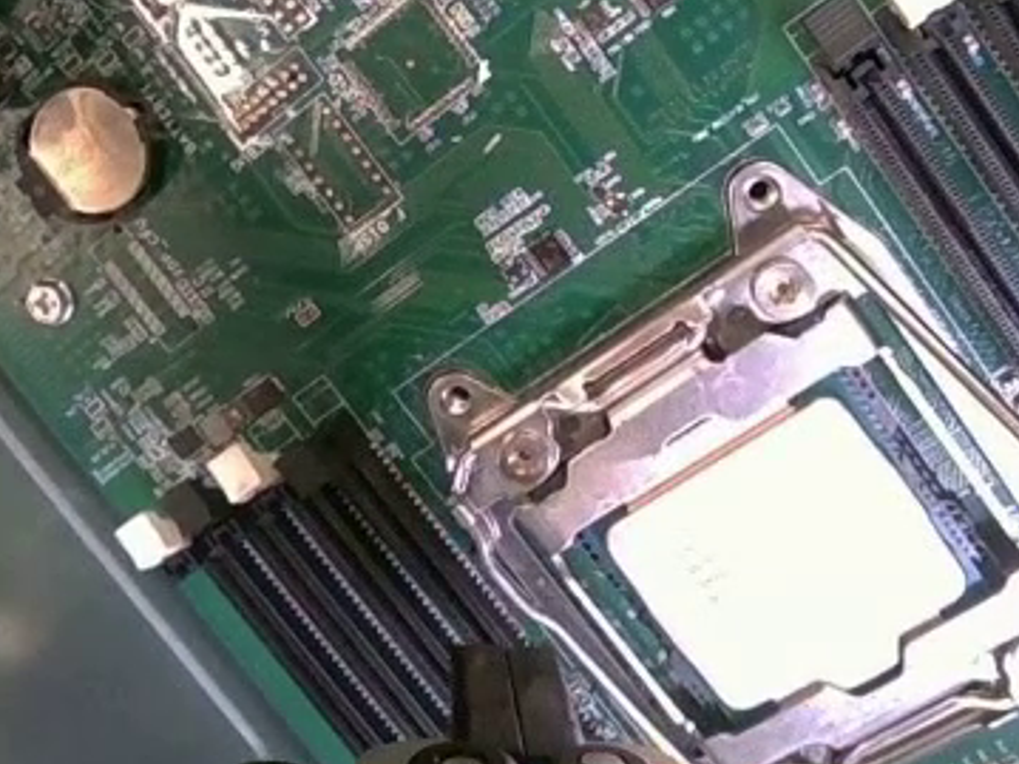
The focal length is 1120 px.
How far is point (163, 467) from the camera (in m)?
0.193
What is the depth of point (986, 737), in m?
0.178
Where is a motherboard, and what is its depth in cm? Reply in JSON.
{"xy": [452, 72], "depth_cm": 16.7}
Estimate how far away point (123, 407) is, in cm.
19.2
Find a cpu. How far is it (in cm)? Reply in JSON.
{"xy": [781, 546], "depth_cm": 16.8}
